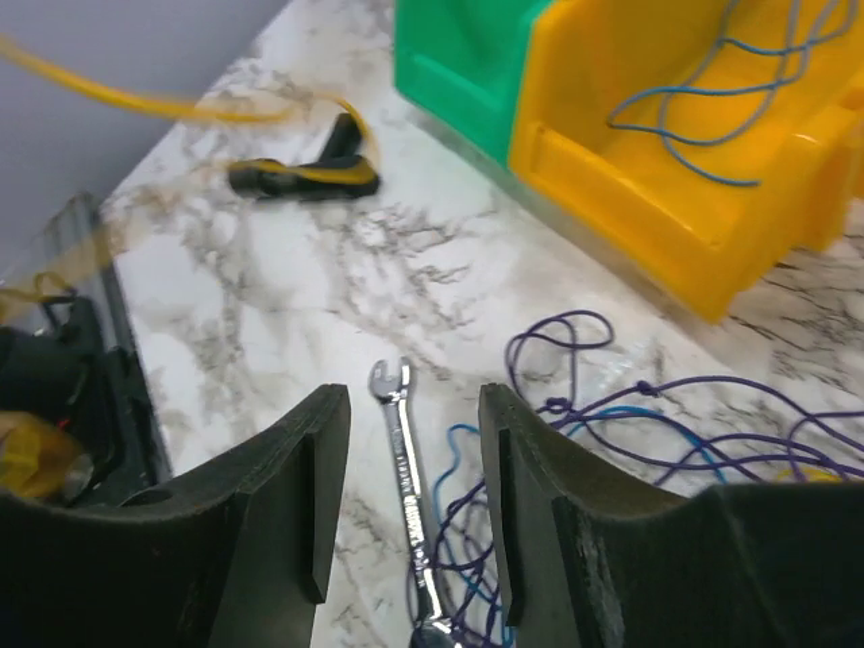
Q1. Moving the small knot @ (643, 385) the greatest distance sideways to touch a side border, which border, left or right, would it touch?
A1. Left

Q2. To decrease the gap between the small knot @ (643, 385) and the larger wrench @ (397, 388) by moving only the small knot @ (643, 385), do I sweep it left or right in the image?
A2. Left

